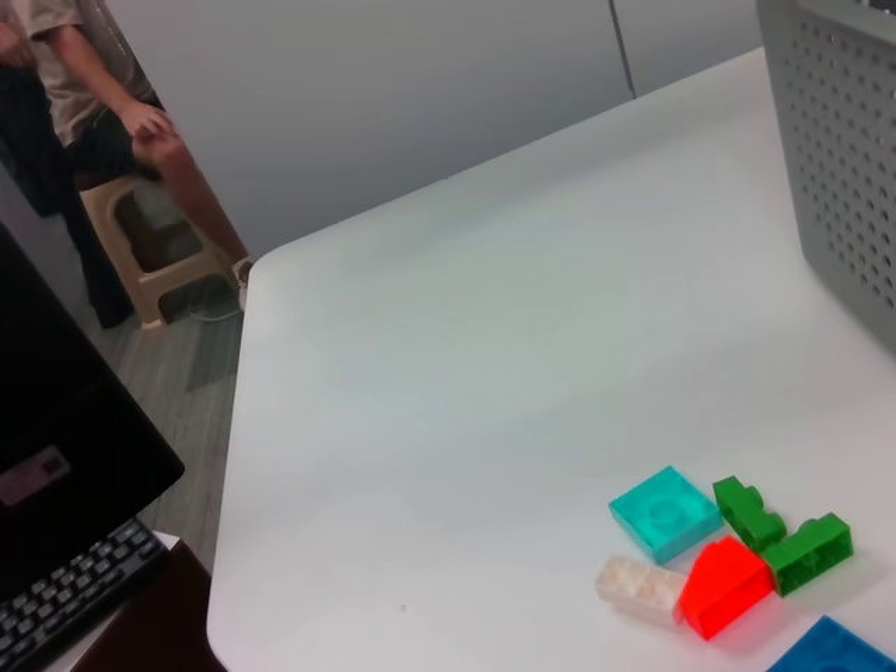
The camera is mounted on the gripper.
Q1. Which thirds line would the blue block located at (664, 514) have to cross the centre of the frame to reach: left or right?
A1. Left.

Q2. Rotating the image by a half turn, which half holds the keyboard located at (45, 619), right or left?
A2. Right.

